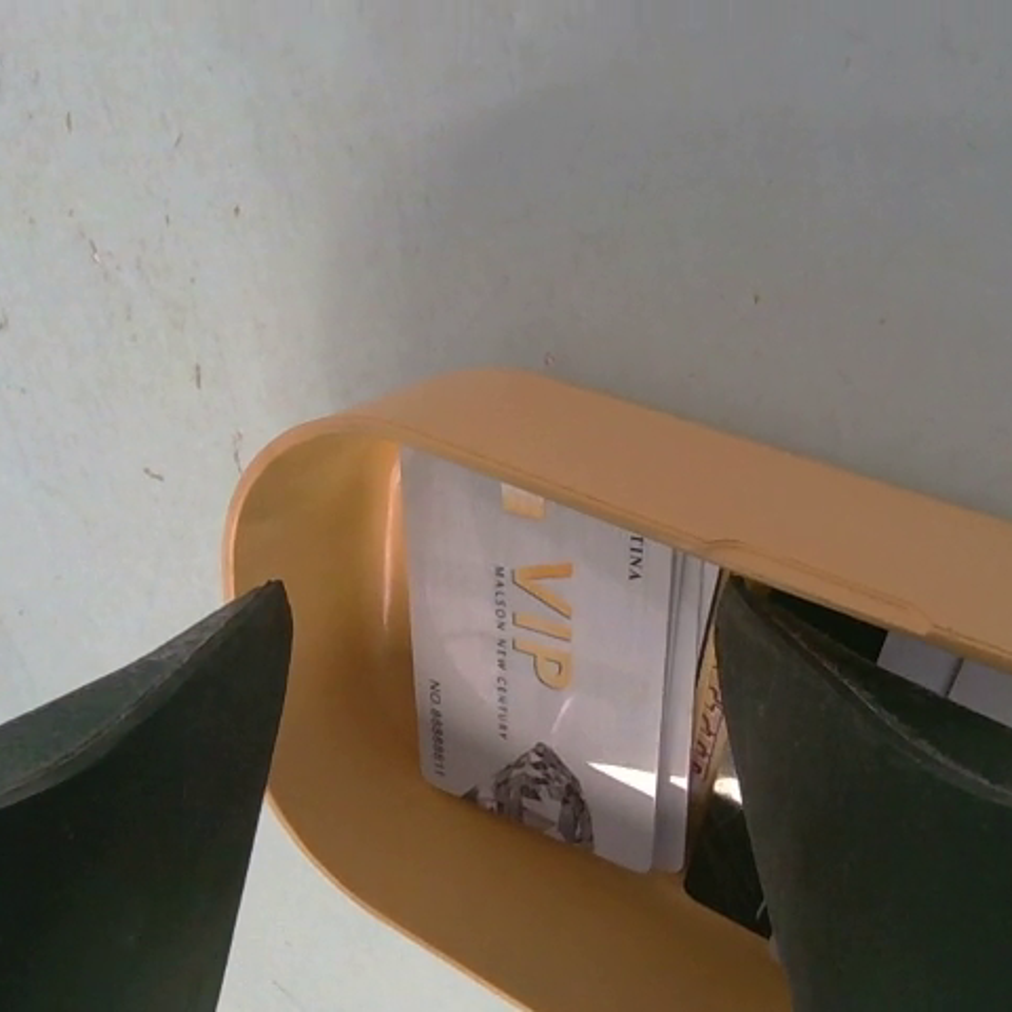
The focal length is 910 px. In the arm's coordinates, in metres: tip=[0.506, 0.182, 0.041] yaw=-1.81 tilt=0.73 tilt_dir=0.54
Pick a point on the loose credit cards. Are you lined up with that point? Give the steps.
Loose credit cards: at (538, 675)
Spot straight below the gripper: (540, 579)
Offset right in the image ~ 0.000 m
Offset up in the image ~ -0.021 m
Image right, in the arm's axes = (cos(yaw), sin(yaw)) = (cos(-1.81), sin(-1.81)) = (-0.237, -0.972)
Image up, in the arm's axes = (-sin(yaw), cos(yaw)) = (0.972, -0.237)
Move = offset right * image right + offset up * image up = 0.000 * (-0.237, -0.972) + (-0.021) * (0.972, -0.237) = (-0.020, 0.005) m
Target = tip + move = (0.506, 0.182) + (-0.020, 0.005) = (0.486, 0.187) m
Length of the move = sqrt((-0.020)**2 + 0.005**2) = 0.021 m
Lined up (within 0.02 m)? 0.021 >= 0.02, so no
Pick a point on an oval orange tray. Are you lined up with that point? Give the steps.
Oval orange tray: at (876, 559)
Spot straight below the gripper: (540, 579)
Offset right in the image ~ 0.057 m
Offset up in the image ~ 0.025 m
Image right, in the arm's axes = (cos(yaw), sin(yaw)) = (cos(-1.81), sin(-1.81)) = (-0.237, -0.972)
Image up, in the arm's axes = (-sin(yaw), cos(yaw)) = (0.972, -0.237)
Move = offset right * image right + offset up * image up = 0.057 * (-0.237, -0.972) + 0.025 * (0.972, -0.237) = (0.011, -0.061) m
Target = tip + move = (0.506, 0.182) + (0.011, -0.061) = (0.517, 0.121) m
Length of the move = sqrt(0.011**2 + (-0.061)**2) = 0.062 m
Lined up (within 0.02 m)? 0.062 >= 0.02, so no
